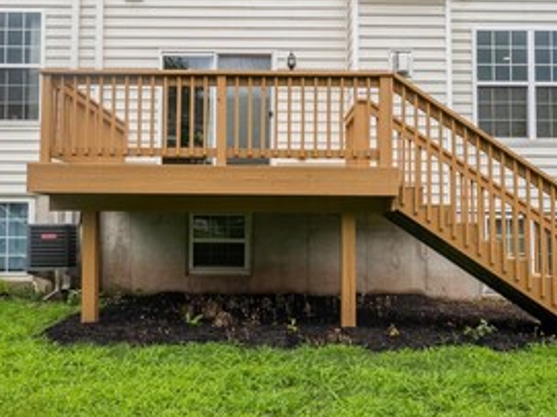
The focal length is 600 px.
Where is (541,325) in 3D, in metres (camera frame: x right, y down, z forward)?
(2.67, 1.19, 6.11)

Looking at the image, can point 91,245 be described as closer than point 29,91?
Yes

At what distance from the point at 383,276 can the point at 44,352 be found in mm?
4497

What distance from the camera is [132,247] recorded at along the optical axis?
787cm

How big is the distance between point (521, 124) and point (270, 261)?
3.88 meters

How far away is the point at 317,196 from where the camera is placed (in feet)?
18.3

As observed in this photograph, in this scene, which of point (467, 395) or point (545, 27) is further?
point (545, 27)

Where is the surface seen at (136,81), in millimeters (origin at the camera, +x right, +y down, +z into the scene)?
(-1383, -1240, 5787)

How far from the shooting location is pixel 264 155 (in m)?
5.45

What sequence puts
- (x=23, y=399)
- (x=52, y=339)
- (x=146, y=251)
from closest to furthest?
(x=23, y=399), (x=52, y=339), (x=146, y=251)

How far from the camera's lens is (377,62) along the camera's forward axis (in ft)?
25.5

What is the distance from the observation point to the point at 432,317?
6413 millimetres

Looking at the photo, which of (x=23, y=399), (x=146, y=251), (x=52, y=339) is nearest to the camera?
(x=23, y=399)

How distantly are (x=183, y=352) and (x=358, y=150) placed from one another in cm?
239

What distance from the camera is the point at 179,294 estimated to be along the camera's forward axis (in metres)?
7.58

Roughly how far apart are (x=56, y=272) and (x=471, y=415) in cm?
580

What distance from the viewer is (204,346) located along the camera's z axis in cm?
497

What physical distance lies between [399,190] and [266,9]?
12.7 ft

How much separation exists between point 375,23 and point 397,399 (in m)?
5.45

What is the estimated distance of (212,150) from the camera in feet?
18.1

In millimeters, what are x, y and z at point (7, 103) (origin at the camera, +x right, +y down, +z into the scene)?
(-3663, -1414, 8003)

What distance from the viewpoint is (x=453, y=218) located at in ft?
18.0
